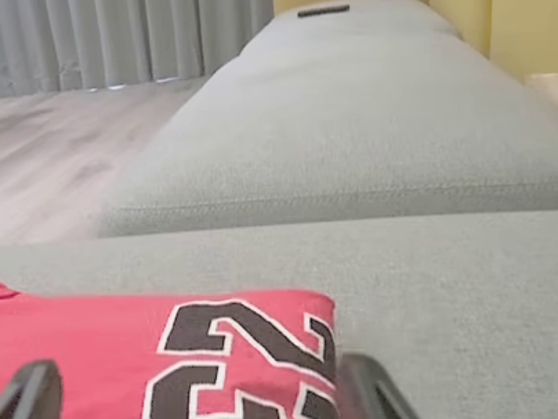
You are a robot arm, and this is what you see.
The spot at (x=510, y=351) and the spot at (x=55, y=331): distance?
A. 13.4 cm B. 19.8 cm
B.
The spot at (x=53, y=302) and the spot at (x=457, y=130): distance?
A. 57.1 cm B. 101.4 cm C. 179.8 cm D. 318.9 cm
A.
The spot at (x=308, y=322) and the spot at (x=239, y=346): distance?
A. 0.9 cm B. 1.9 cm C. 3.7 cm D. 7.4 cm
C.
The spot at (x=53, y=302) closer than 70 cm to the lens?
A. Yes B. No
A.
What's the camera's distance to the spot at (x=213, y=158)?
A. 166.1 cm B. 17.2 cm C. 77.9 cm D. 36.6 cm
C.
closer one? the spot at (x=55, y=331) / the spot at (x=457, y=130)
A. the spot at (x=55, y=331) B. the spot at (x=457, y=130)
A.
